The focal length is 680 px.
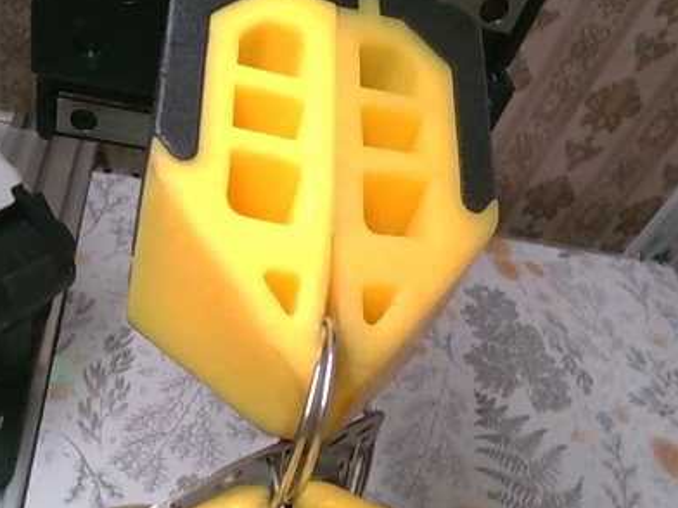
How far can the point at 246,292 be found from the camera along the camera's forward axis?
83 mm

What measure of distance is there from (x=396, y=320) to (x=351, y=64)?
1.61 inches

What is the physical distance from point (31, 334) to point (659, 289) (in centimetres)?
70.4

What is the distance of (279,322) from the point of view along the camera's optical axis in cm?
8.3

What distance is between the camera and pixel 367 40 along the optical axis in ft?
0.352

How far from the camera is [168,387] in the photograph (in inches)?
20.17

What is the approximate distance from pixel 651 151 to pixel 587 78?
0.150 meters

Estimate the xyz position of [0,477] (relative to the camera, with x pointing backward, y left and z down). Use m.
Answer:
(-0.414, 0.219, 0.145)

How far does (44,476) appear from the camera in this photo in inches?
16.96

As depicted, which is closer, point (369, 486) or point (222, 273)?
point (222, 273)

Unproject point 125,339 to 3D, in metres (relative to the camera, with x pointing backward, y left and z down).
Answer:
(-0.530, 0.173, 0.069)

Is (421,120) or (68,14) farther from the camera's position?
(68,14)

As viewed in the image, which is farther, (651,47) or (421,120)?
(651,47)

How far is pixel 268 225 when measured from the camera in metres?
0.087

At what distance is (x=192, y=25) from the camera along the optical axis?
9.7 centimetres

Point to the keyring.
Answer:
[315,386]

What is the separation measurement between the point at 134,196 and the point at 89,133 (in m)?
0.526

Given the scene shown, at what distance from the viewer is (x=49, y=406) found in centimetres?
46.6
